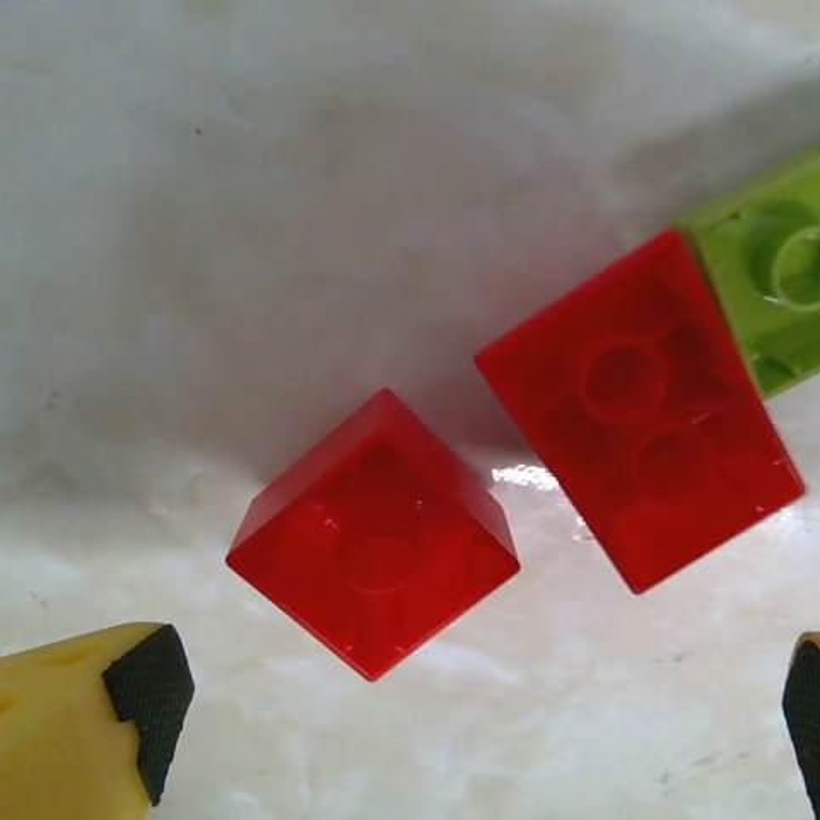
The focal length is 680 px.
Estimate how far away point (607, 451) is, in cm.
9.9
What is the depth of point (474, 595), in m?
0.104
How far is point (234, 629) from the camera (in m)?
0.128
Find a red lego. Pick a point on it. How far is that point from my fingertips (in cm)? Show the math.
Where the fingertips would meet: pixel (484, 661), depth ≈ 9.4 cm
Red lego: pixel (624, 385), depth ≈ 9.7 cm
Forward = object depth - fingertip depth = 9.7 - 9.4 = 0.3 cm
Right of the fingertips ≈ 2.0 cm
Down from the fingertips ≈ -3.9 cm
Total distance = √(forward² + right² + down²) = √(0.3² + 2.0² + (-3.9)²) = 4.4 cm
